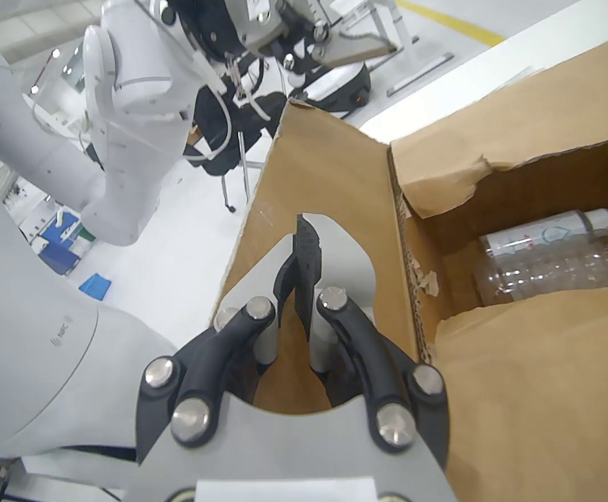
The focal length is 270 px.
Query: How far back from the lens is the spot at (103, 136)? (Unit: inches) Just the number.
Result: 11.5
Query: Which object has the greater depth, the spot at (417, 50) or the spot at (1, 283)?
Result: spot at (417, 50)
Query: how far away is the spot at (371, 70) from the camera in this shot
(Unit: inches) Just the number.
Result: 90.8
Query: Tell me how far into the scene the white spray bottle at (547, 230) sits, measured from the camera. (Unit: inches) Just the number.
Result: 9.9
